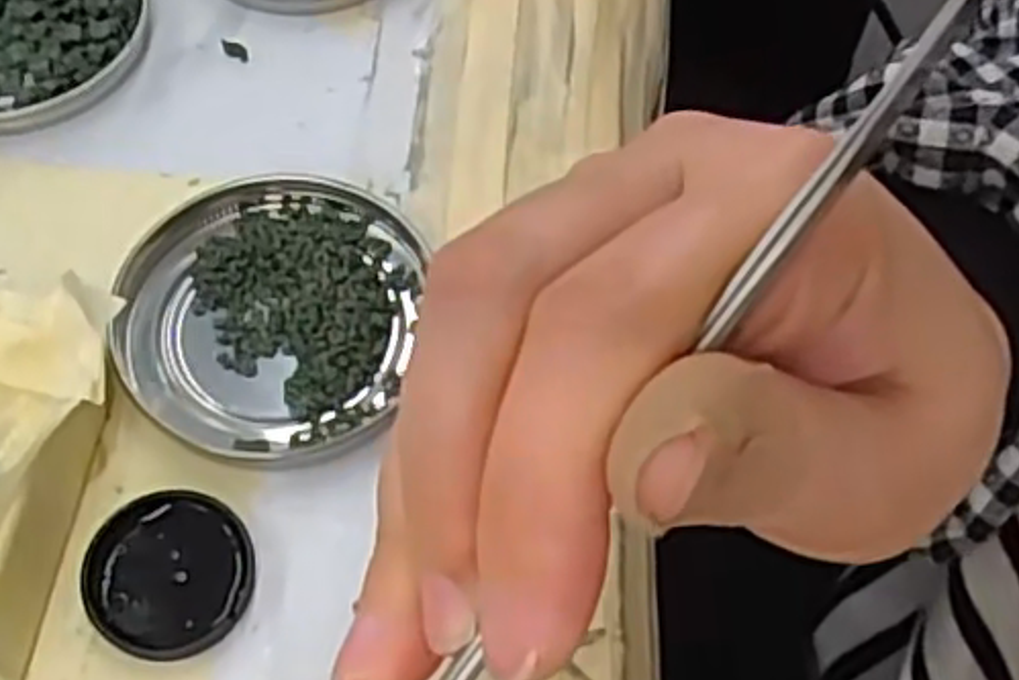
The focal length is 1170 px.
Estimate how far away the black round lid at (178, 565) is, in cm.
25.3
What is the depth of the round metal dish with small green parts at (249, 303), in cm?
28.7
